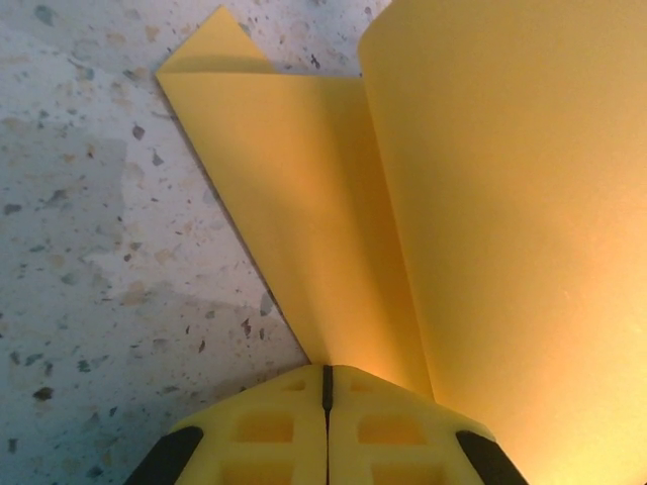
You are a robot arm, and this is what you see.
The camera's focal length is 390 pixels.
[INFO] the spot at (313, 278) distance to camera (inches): 3.3
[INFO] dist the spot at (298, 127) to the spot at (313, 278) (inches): 1.2
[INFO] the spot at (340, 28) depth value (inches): 3.5
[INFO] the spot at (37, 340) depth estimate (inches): 2.4
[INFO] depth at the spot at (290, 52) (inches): 3.2
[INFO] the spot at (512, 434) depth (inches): 3.0
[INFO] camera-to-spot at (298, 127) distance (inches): 3.1
